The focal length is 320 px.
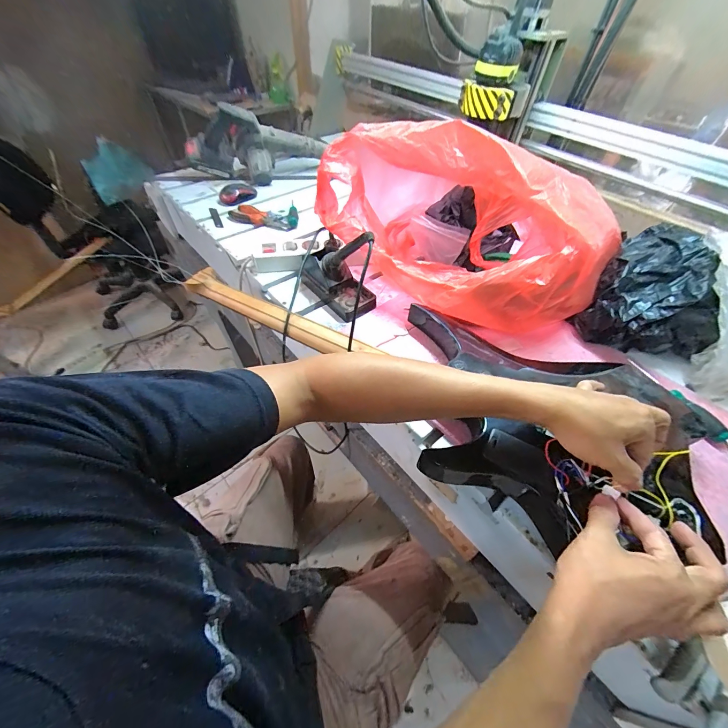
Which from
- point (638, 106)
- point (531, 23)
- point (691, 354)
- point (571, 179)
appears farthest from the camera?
point (638, 106)

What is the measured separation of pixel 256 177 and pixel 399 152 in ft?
1.597

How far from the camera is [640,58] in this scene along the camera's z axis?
2.698 feet

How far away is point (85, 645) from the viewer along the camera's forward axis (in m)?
0.148

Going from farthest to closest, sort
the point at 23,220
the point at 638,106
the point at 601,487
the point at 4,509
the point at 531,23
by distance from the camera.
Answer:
1. the point at 23,220
2. the point at 638,106
3. the point at 531,23
4. the point at 601,487
5. the point at 4,509

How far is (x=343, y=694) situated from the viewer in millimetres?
437

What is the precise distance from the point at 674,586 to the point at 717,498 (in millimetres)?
235

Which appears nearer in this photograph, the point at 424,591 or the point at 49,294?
the point at 424,591

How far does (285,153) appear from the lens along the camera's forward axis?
0.869 m

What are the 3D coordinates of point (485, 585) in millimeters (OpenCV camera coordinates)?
(187, 339, 488)

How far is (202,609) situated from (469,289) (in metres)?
0.467

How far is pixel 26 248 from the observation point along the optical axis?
135.4 centimetres

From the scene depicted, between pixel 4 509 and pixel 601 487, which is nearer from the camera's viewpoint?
pixel 4 509

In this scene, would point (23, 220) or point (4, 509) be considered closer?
point (4, 509)

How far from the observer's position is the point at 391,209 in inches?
27.12

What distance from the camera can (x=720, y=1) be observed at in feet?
2.665

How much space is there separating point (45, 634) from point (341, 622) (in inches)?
18.98

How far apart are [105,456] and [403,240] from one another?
0.671 metres

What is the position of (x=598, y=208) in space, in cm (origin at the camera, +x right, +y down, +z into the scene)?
(33.7, -22.3, 45.7)

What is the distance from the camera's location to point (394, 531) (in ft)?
3.758

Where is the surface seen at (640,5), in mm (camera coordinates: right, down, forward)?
(673, -873, 775)

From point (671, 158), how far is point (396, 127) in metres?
0.577

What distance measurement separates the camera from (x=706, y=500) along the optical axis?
0.379 meters
